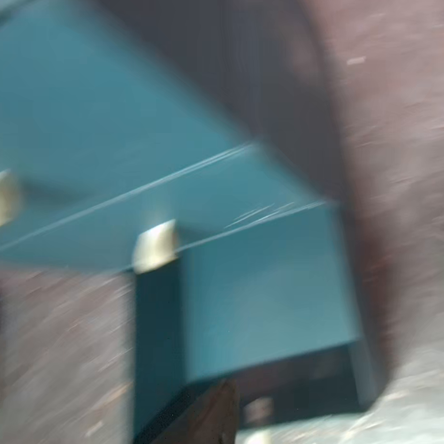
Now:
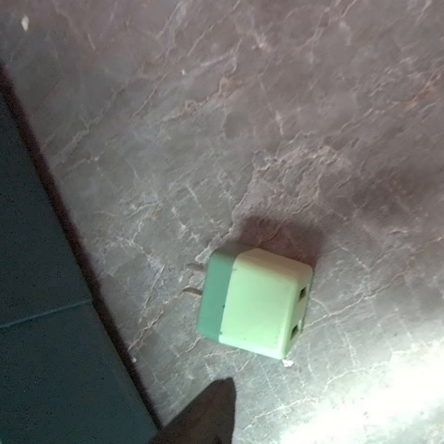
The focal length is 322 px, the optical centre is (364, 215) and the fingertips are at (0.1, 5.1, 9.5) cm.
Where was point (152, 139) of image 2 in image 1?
[426, 137]
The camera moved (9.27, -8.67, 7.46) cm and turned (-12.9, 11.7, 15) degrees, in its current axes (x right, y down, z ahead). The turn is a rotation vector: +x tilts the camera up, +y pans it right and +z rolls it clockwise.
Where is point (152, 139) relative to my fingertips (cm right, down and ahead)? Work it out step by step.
Match in image 1: (426, 137)
Lens distortion: small
Corrected for the turn = (426, 137) rotated by (12.9, -11.7, -15) degrees = (329, 50)
Parallax in x = 329 - 152 = 177 px
Pixels from centre = 329 - 364 = -35 px
Depth = (focal length · move right - pixels from centre · move ahead) / parallax = (322 · 9.27 - (-35) · 7.46) / 177 = (2984.94 - (-261.1)) / 177 = 3246.04 / 177 = 18.3 cm
Right of the camera ≈ -12.0 cm
Down from the camera ≈ -4.0 cm
Offset = (right, down, depth) - fingertips = (-12.0, -4.0, 18.3) - (0.1, 5.1, 9.5) = (-12.1, -9.1, 8.8) cm
Is that point where the fingertips would close? no
